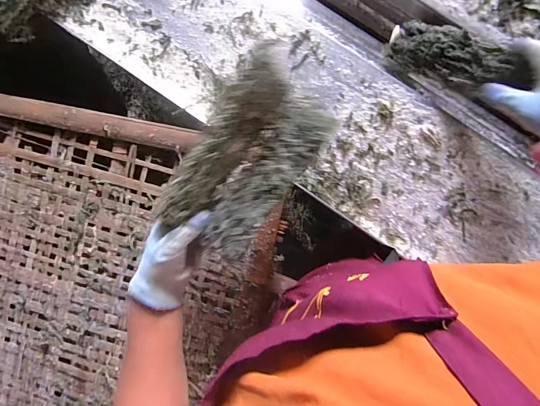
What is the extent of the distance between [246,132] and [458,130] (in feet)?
1.087

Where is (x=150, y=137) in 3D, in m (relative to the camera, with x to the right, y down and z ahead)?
(-0.179, -0.099, 0.508)

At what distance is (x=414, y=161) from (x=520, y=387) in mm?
384

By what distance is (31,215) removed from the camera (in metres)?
0.544

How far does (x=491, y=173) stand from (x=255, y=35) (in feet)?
1.361

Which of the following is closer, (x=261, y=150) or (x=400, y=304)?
(x=400, y=304)

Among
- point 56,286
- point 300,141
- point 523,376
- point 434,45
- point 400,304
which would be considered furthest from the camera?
point 56,286

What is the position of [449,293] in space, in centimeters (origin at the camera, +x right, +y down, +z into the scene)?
(13.8, 7.0, 26.1)

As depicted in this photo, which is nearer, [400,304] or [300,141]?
[400,304]

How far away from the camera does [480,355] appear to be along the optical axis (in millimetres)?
204

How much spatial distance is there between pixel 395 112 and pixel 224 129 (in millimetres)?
281

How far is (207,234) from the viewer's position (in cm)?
40.5

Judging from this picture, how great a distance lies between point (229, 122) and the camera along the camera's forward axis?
1.254 ft

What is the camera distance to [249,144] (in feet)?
1.326

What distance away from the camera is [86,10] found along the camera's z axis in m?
0.554

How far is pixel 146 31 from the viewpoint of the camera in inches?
21.73

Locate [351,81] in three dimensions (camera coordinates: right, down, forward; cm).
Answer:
(12.4, -18.5, 51.7)

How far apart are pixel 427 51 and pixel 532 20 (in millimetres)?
163

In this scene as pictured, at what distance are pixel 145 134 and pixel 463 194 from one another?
484 mm

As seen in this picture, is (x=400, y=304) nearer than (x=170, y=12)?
Yes

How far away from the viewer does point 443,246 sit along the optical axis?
0.519m

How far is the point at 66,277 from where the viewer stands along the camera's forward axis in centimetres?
53.5

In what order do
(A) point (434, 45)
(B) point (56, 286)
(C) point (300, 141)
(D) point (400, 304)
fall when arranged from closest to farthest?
(D) point (400, 304) → (C) point (300, 141) → (A) point (434, 45) → (B) point (56, 286)
